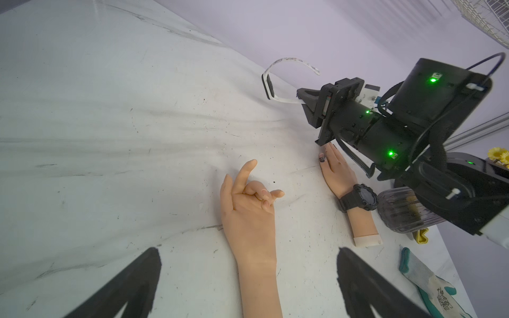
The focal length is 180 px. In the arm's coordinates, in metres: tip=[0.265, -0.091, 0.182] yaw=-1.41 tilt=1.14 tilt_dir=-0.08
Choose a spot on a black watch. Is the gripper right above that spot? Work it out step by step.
Black watch: pixel (361, 198)
Spot straight below the gripper: (186, 276)
Error right in the picture ≈ 0.302 m
Error up in the picture ≈ 0.127 m
Picture right, in the arm's axes = (cos(yaw), sin(yaw)) = (cos(-1.41), sin(-1.41)) = (0.160, -0.987)
Picture up, in the arm's axes = (-sin(yaw), cos(yaw)) = (0.987, 0.160)
Move = error right × picture right + error up × picture up = 0.302 × (0.160, -0.987) + 0.127 × (0.987, 0.160) = (0.174, -0.278) m
New position = tip + move = (0.265, -0.091) + (0.174, -0.278) = (0.439, -0.369) m
Distance to move = √(0.174² + (-0.278)²) = 0.328 m
Lined up (within 0.02 m)? 0.328 ≥ 0.02, so no
